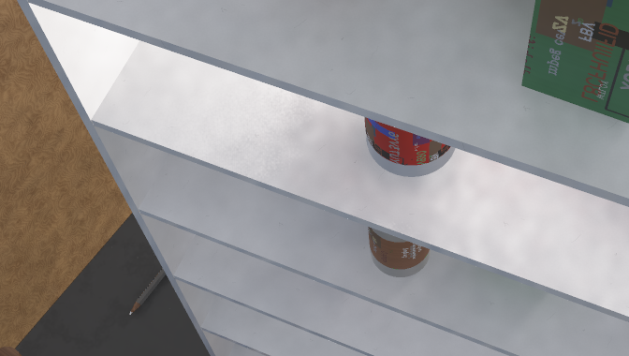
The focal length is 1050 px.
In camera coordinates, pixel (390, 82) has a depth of 0.52 m.
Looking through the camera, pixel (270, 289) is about 0.90 m away.
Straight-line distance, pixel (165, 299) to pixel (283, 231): 0.45 m.
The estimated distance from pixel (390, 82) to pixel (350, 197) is 0.13 m.
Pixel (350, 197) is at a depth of 0.64 m.
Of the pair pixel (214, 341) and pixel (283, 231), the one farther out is pixel (214, 341).
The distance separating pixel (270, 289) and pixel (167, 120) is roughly 0.27 m.
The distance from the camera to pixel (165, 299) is 1.20 m.
